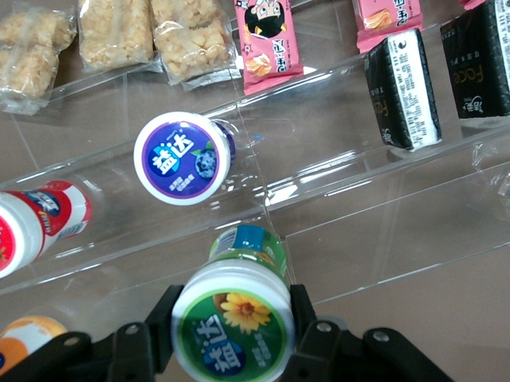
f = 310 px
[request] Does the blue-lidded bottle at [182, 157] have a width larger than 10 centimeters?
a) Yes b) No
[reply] b
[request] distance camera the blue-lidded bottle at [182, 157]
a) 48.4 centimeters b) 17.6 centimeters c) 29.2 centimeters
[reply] b
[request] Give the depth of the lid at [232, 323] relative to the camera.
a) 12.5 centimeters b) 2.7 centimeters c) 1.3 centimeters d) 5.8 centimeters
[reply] a
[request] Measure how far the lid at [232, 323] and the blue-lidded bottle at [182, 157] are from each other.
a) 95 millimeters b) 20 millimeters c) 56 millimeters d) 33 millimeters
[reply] a
